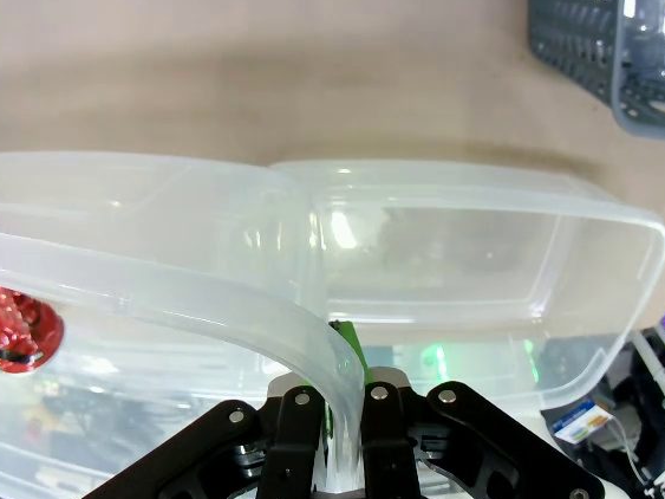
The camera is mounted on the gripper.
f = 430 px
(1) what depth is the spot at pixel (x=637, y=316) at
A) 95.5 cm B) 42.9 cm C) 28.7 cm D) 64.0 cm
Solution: C)
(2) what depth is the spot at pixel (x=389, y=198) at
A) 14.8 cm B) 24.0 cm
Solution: B)
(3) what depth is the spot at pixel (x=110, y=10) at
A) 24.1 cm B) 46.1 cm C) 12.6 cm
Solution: A)
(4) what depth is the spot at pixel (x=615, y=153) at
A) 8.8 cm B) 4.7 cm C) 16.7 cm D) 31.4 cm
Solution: D)
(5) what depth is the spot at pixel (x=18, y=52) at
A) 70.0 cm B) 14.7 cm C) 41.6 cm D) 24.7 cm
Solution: D)
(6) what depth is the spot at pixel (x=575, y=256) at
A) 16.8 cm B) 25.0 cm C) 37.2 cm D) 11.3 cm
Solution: C)
